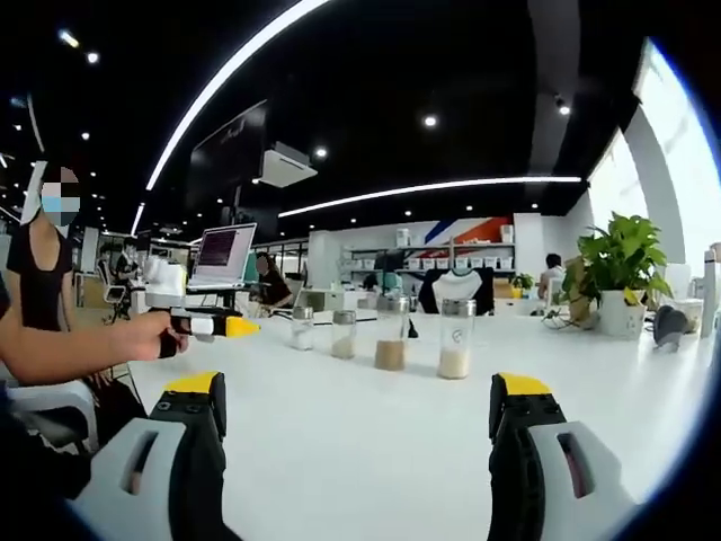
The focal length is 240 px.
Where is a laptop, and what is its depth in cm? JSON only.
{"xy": [221, 259], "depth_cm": 85.5}
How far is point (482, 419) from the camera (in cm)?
19.0
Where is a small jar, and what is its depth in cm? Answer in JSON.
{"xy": [456, 312], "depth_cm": 32.2}
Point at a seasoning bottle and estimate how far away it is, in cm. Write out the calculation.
Position in the image: (391, 309)
Opposite edges: (378, 332), (406, 333)
Size in the image = √((406 − 378)² + (333 − 332)²) = 28 px
Physical size ≈ 4.6 cm
Depth = focal length × physical size / size in the image = 240 × 4.6 / 28 = 39.4 cm
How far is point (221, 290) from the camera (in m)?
0.711
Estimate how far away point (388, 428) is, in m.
0.194
